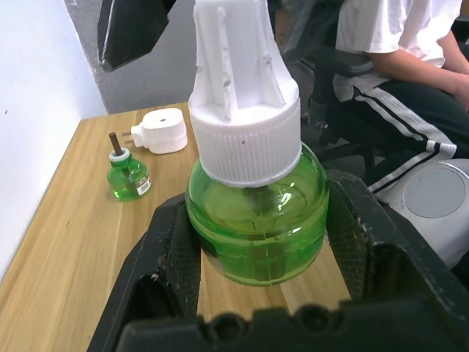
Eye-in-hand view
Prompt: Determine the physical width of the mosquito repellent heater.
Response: 3.0 inches, roughly.

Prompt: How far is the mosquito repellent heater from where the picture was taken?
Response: Depth: 14.8 inches.

